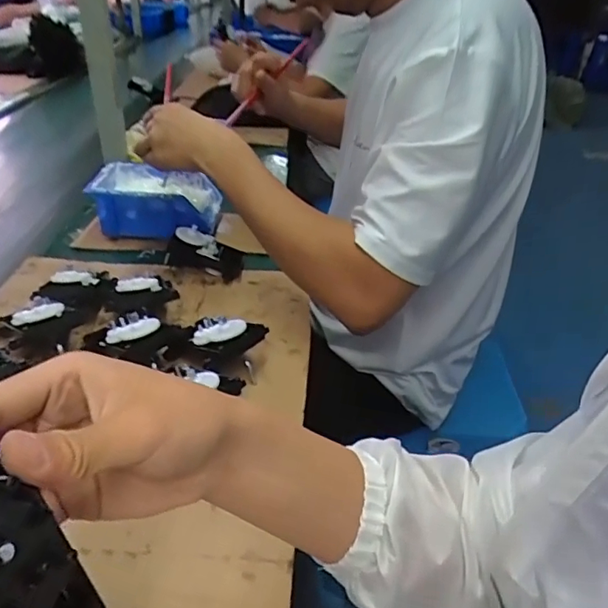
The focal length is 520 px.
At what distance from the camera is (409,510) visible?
33.1 centimetres

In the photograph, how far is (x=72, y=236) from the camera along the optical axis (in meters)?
0.837

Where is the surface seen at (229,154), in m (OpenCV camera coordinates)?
(-0.085, -0.170, 0.597)

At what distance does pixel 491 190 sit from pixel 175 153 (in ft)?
1.245

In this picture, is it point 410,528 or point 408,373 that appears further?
point 408,373

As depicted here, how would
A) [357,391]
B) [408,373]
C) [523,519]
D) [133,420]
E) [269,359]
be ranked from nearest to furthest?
1. [133,420]
2. [523,519]
3. [269,359]
4. [408,373]
5. [357,391]

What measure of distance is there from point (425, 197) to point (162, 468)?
37.2 cm

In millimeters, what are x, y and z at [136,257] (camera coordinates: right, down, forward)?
(-247, -68, 776)

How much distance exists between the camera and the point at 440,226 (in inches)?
20.52

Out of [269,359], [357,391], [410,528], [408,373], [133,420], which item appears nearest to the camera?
[133,420]

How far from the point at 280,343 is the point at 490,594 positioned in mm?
335

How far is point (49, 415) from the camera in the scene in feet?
0.815

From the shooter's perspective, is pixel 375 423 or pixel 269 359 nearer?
pixel 269 359

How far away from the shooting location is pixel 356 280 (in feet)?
1.712

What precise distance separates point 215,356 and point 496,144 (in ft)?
1.208

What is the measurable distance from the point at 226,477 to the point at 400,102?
0.454 m

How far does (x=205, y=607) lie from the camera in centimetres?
35.7

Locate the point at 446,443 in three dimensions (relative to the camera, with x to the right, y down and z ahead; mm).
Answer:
(235, 231, 870)

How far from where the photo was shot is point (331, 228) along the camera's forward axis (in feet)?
1.764

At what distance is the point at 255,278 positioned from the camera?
0.725 metres

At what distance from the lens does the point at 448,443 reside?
2.854 ft

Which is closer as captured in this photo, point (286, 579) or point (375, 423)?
point (286, 579)

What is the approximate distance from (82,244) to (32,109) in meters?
1.209
